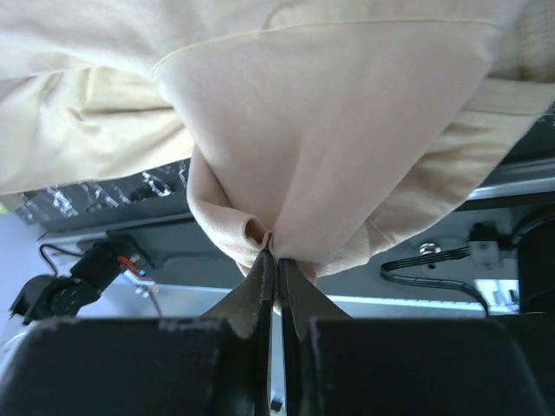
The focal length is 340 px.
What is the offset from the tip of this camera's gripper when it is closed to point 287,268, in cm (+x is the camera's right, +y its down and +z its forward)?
(0.4, 0.0, -3.4)

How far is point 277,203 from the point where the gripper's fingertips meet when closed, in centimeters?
4.0

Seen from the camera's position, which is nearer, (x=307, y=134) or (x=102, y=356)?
(x=102, y=356)

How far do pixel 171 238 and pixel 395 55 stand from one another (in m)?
0.367

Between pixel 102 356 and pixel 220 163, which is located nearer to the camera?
pixel 102 356

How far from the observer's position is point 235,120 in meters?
0.200

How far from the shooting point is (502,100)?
180 millimetres

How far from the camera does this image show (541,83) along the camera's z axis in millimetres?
170

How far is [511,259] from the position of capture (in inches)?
9.29

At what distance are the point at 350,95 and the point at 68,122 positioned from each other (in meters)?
0.304

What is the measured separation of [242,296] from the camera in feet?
0.299

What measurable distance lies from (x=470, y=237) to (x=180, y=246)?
0.347 meters

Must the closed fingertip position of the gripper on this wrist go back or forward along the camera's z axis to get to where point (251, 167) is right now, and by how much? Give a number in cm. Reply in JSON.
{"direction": "forward", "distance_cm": 4.3}

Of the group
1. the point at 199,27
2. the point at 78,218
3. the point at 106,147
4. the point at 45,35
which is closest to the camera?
the point at 199,27

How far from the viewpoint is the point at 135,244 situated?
0.522 m

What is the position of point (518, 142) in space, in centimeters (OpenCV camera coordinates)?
(13.8, -4.0, 19.6)

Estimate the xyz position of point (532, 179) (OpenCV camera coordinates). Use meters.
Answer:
(0.151, -0.019, 0.202)

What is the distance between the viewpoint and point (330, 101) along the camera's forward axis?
0.614ft

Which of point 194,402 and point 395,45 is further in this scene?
point 395,45

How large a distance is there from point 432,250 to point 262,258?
185 mm

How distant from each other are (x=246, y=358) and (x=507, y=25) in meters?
0.192

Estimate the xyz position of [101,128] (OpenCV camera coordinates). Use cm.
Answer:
(-17.7, -8.2, 33.1)

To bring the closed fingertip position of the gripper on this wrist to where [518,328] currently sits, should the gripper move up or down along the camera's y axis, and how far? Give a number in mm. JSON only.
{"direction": "down", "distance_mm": 30}

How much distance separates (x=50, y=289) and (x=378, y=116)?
516 millimetres

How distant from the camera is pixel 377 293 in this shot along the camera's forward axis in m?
0.335

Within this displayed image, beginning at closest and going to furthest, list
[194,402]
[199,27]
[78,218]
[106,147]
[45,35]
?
[194,402] → [199,27] → [45,35] → [106,147] → [78,218]

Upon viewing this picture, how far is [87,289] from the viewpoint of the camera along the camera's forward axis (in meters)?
0.519
